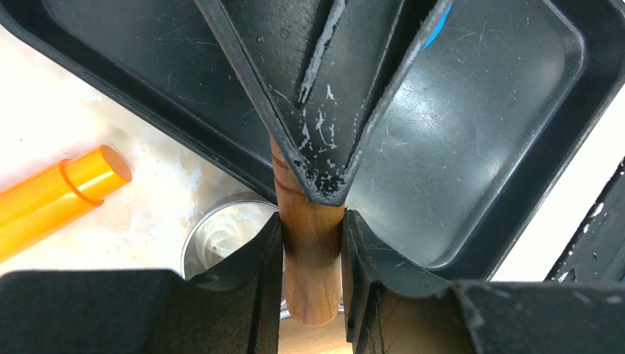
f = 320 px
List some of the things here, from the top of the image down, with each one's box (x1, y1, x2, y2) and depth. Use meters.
- black baking tray: [0, 0, 625, 279], 0.231 m
- orange plastic tube: [0, 145, 132, 263], 0.161 m

